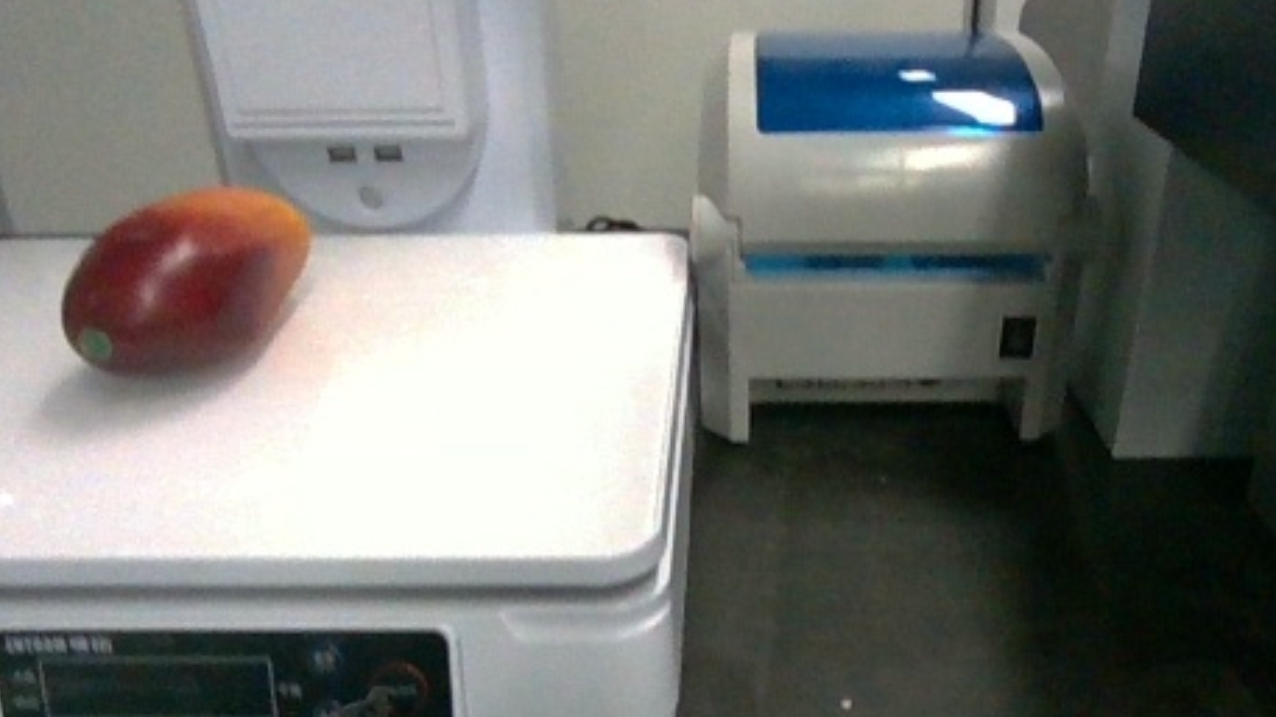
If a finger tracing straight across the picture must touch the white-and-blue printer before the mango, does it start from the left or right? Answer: right
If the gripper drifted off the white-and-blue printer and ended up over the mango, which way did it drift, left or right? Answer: left
